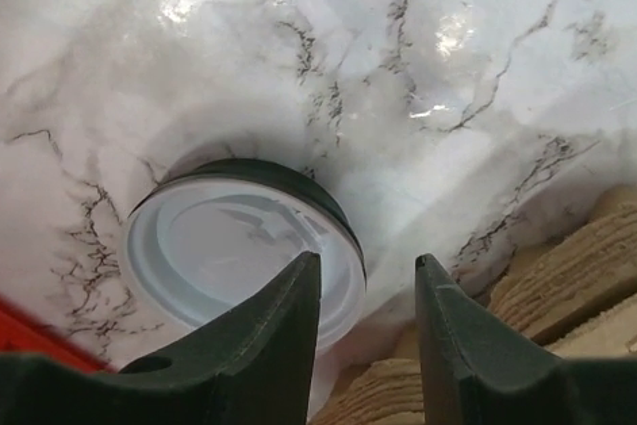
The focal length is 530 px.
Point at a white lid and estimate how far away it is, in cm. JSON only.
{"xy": [206, 242], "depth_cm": 21.0}
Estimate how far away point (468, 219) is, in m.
0.216
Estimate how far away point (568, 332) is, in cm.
15.6
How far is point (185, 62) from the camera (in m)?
0.177
